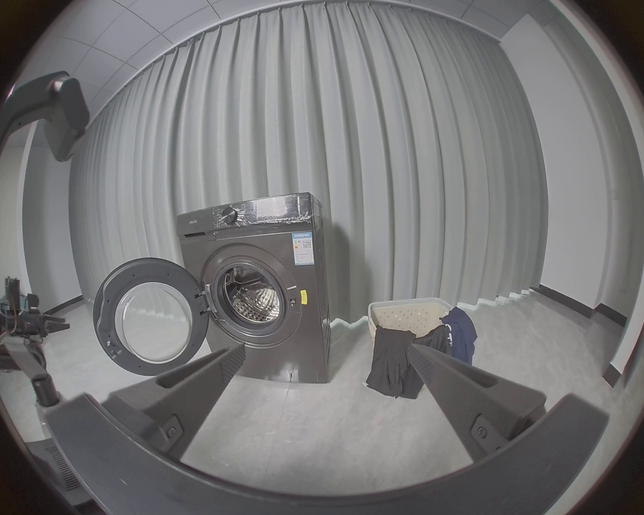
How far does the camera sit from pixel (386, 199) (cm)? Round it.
102 cm.
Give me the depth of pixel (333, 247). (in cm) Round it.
117 cm.
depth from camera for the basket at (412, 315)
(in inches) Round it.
31 in.
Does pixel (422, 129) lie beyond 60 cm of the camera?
Yep.
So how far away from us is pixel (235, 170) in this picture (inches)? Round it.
42 in.
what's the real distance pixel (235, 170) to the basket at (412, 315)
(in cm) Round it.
140 cm.
